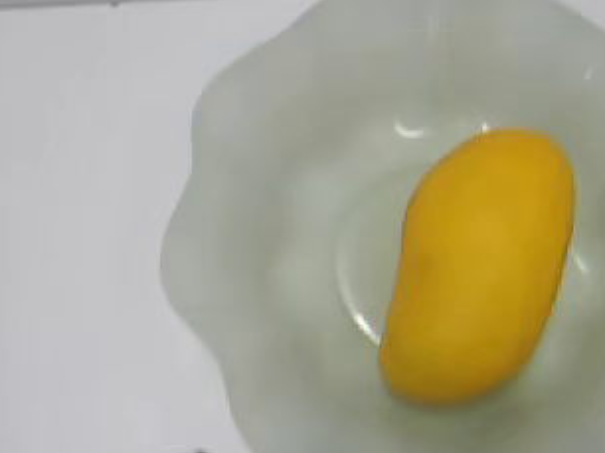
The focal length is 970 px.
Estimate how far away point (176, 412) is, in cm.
38.5
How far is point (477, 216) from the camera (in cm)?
35.7
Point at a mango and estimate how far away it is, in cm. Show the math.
Pixel: (485, 236)
Opposite edges: (448, 403), (509, 129)
Size in pixels = √((509 − 448)² + (403 − 129)²) = 281 px
True size ≈ 11.2 cm
Depth = focal length × true size ÷ size in pixels = 970 × 11.2 ÷ 281 = 38.7 cm
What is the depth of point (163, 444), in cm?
38.1
